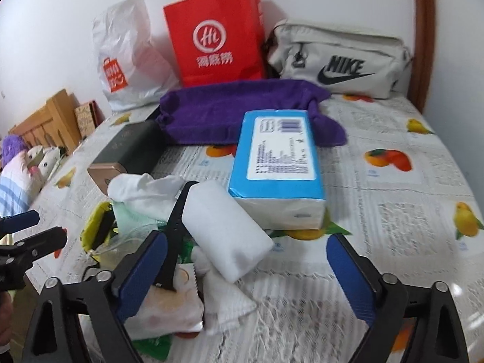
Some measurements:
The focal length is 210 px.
Comparing how far the blue tissue pack and the red paper bag located at (216, 29) are from the camera, the nearer is the blue tissue pack.
The blue tissue pack is roughly 8.5 cm across.
